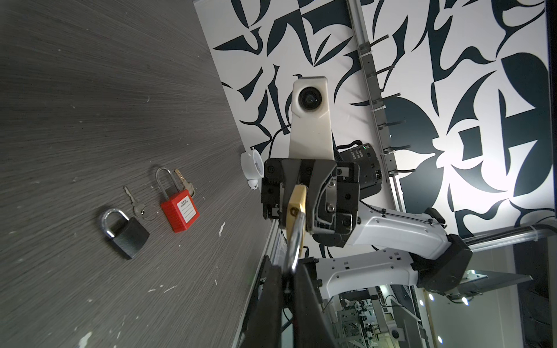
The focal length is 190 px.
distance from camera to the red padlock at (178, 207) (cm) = 27.3
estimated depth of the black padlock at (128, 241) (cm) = 20.5
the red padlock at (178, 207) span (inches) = 3.6
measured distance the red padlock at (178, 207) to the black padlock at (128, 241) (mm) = 73
